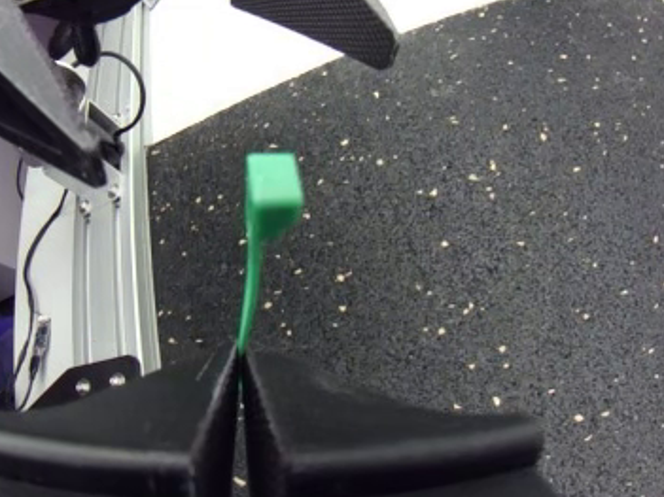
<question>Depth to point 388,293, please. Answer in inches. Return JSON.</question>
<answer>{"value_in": 11.5}</answer>
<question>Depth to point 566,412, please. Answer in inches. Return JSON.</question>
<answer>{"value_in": 9.1}</answer>
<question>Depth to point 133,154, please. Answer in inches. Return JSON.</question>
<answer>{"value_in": 15.3}</answer>
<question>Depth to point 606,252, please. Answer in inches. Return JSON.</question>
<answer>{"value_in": 10.0}</answer>
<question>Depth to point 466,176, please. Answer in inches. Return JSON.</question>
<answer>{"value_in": 12.0}</answer>
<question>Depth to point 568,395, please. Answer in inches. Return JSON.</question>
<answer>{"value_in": 9.2}</answer>
